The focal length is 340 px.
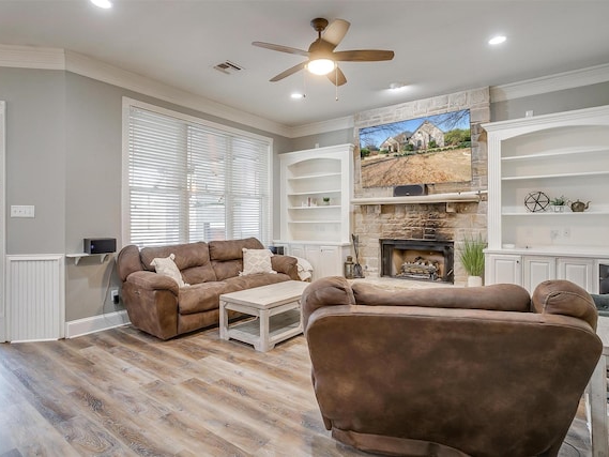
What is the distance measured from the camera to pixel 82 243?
3.82 meters

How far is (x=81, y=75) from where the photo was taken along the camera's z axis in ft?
12.5

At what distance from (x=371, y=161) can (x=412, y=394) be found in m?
4.47

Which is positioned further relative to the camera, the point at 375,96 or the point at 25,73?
the point at 375,96

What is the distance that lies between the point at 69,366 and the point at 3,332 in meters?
1.22

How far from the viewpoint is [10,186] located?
140 inches

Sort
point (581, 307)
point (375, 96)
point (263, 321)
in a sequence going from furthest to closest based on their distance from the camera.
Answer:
point (375, 96), point (263, 321), point (581, 307)

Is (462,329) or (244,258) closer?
(462,329)

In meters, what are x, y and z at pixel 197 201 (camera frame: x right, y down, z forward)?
(-1.60, -0.40, 5.16)

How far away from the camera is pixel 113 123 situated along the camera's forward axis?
13.5 feet

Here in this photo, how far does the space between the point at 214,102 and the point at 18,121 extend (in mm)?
2424

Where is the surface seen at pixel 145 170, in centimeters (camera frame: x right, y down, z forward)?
(-206, -75, 446)

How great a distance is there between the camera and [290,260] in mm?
5192

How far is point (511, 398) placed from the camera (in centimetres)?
144

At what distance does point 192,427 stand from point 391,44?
3.72 meters

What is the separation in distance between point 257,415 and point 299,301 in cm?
160

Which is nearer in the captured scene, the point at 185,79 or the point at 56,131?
the point at 56,131

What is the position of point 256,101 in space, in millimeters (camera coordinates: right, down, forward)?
(-720, -1916, 5162)

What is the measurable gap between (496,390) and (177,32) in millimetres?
3745

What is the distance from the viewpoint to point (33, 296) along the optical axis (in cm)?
361

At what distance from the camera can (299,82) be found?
444 cm

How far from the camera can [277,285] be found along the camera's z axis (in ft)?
13.8

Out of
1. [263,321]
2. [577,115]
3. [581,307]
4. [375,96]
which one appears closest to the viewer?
[581,307]
